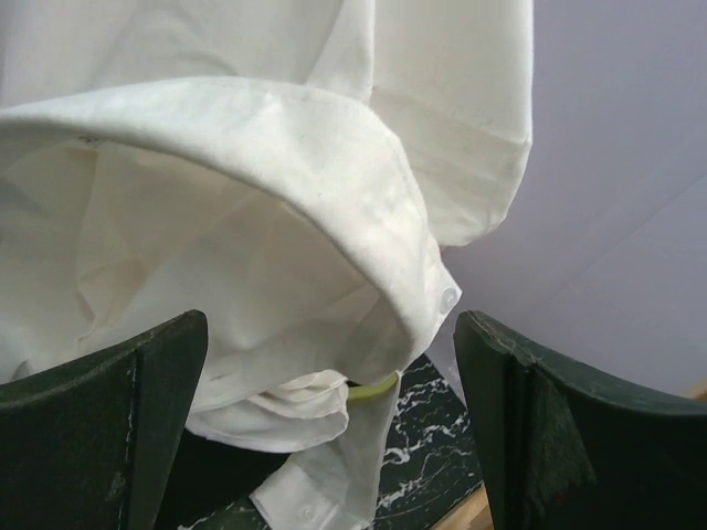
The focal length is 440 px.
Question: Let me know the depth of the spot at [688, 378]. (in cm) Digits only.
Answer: 50.9

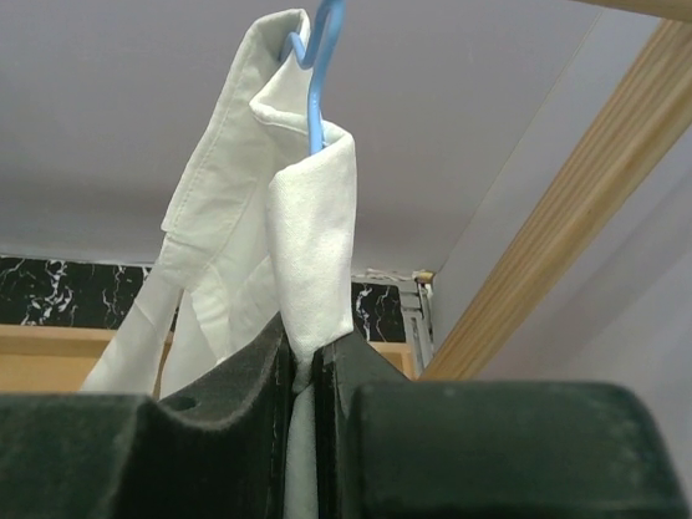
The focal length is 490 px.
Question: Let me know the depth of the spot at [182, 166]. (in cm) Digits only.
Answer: 61.9

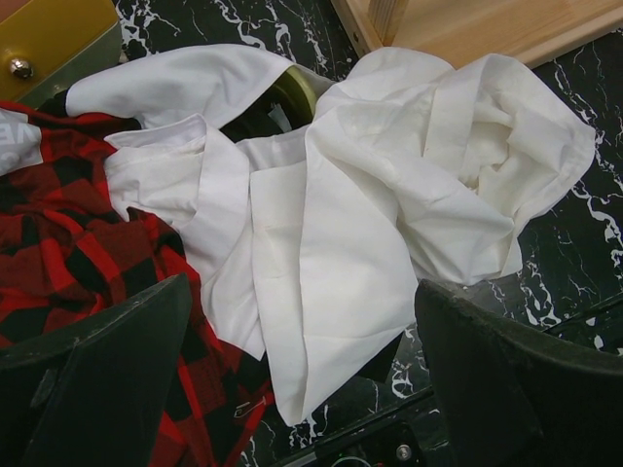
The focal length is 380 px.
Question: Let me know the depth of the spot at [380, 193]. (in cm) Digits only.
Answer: 32.4

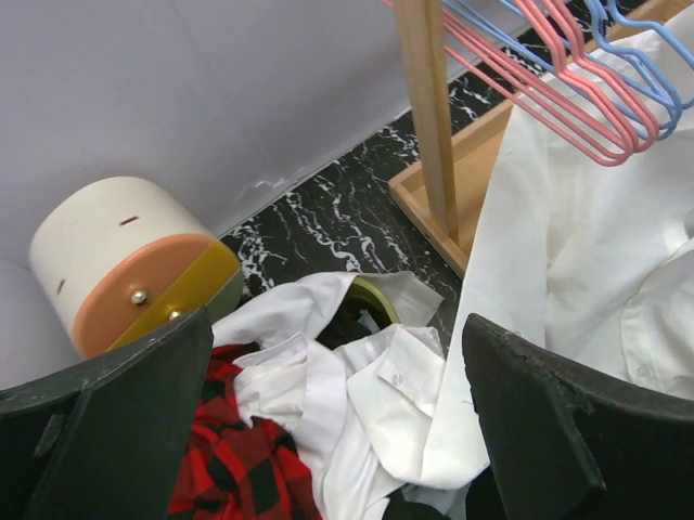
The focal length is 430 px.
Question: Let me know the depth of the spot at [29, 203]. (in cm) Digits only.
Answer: 58.2

